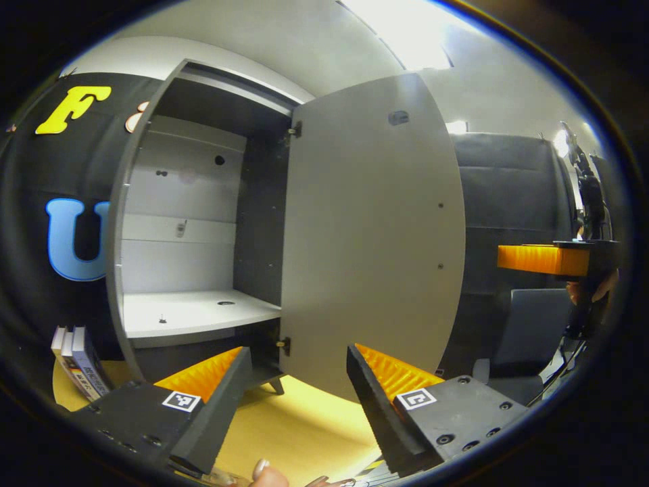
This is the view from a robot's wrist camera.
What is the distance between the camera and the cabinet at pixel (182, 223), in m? Approximately 0.517 m
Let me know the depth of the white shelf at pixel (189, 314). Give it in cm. Approximately 34.4 cm
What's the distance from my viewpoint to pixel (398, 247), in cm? Approximately 32.7 cm
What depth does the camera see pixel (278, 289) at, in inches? Approximately 19.5 in
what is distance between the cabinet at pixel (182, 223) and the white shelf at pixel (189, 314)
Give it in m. Approximately 0.318 m
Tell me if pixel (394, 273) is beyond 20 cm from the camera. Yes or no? Yes
